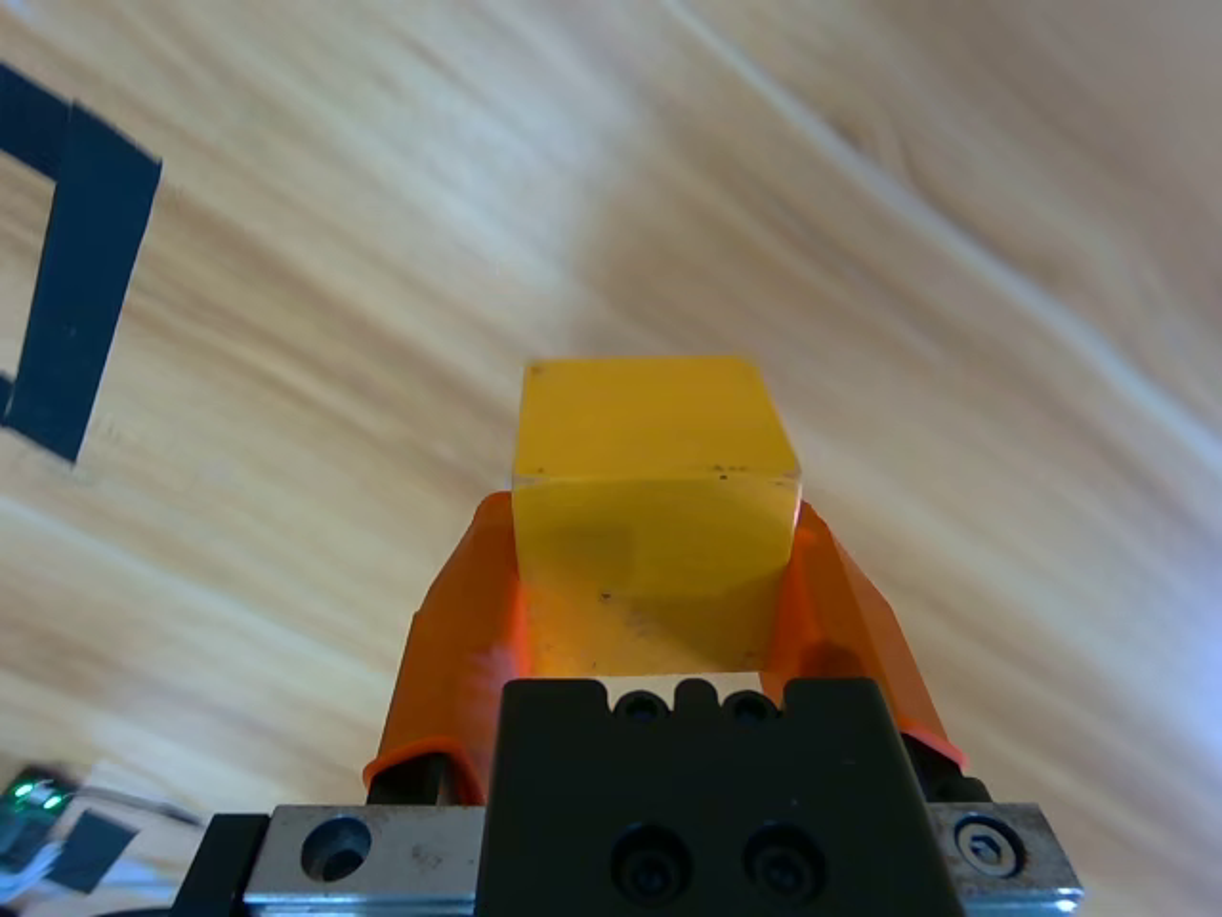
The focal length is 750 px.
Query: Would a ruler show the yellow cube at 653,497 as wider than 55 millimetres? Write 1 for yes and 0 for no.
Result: 0
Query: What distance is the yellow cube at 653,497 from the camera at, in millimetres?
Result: The yellow cube at 653,497 sits about 111 millimetres away.
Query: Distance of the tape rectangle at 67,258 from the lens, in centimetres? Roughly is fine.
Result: The tape rectangle at 67,258 sits about 18 centimetres away.
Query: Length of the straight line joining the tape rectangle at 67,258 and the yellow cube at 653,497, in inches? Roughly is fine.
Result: 6 inches
